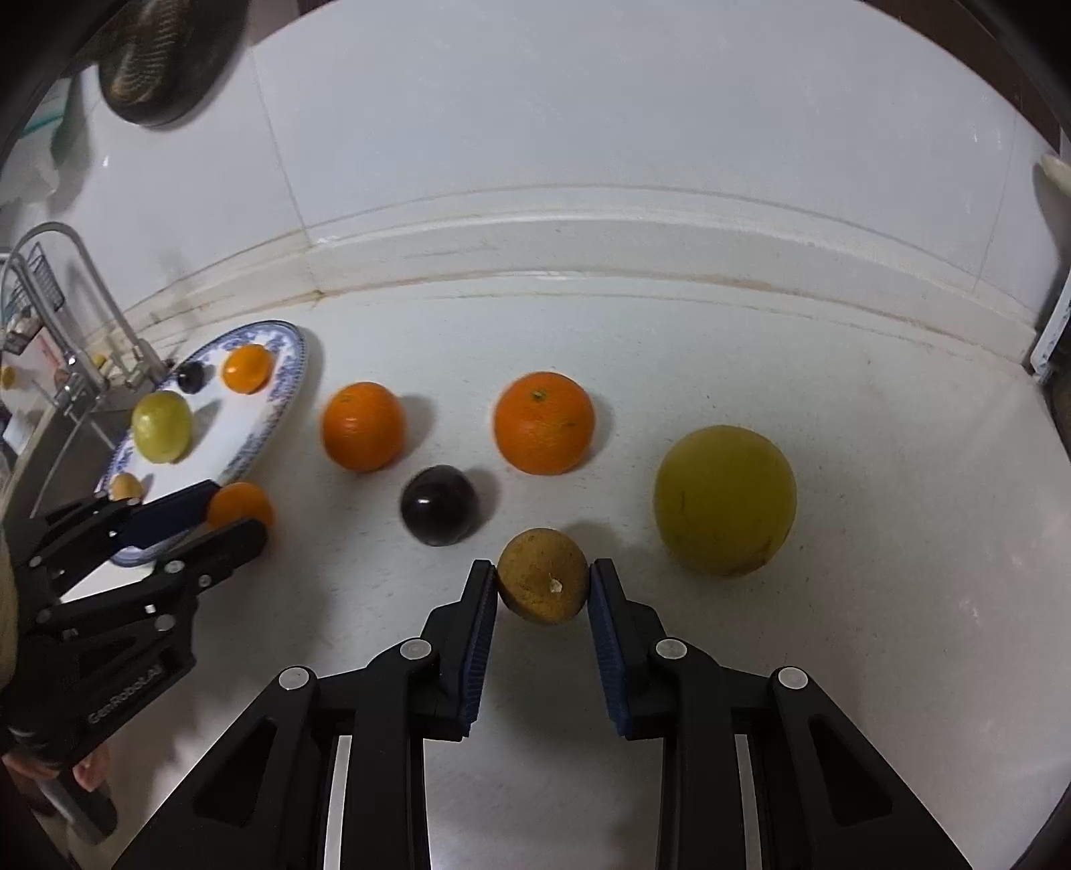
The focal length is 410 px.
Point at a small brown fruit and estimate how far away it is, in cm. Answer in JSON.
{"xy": [541, 566], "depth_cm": 11.1}
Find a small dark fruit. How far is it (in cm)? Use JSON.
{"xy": [440, 506], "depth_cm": 14.3}
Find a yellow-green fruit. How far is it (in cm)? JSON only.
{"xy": [727, 484], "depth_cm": 11.1}
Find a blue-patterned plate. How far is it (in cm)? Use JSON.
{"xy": [232, 424], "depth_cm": 21.2}
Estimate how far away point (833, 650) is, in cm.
11.2
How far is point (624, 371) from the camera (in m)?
0.207
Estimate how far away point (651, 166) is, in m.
0.210
